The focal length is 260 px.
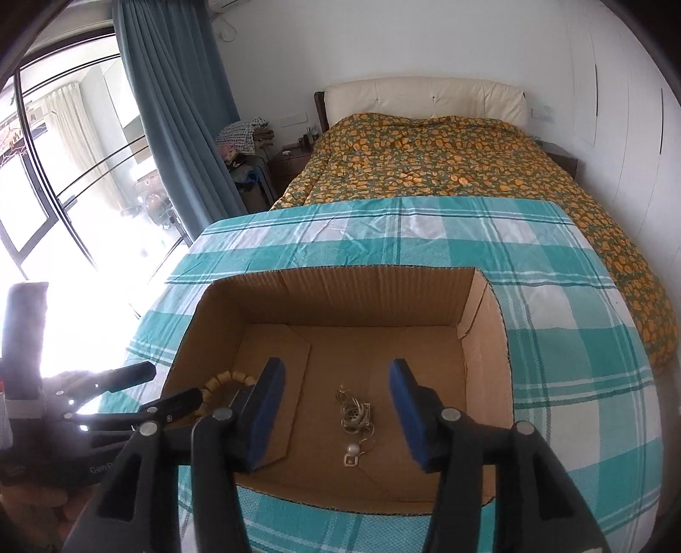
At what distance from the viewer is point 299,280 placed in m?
0.263

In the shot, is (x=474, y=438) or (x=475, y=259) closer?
(x=474, y=438)

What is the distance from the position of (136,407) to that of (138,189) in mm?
2623

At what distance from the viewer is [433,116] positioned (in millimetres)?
1519

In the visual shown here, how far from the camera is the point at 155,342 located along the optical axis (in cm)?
36.9

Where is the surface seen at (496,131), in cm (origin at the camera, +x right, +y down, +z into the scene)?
(115.8, -117.8, 135.2)

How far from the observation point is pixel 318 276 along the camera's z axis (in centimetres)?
25.5

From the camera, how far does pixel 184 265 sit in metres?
0.516

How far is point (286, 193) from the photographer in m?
1.329

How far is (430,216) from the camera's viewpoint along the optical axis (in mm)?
439

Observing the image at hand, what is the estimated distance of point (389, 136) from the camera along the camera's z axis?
151.1 cm

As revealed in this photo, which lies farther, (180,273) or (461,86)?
(461,86)

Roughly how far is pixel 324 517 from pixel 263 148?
238.6 cm

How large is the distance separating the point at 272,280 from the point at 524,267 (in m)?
0.347

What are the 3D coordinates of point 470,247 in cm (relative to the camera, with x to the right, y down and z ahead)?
(20.9, -7.2, 36.2)

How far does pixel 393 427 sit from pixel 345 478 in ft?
0.218

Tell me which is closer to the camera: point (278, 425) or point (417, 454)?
point (417, 454)
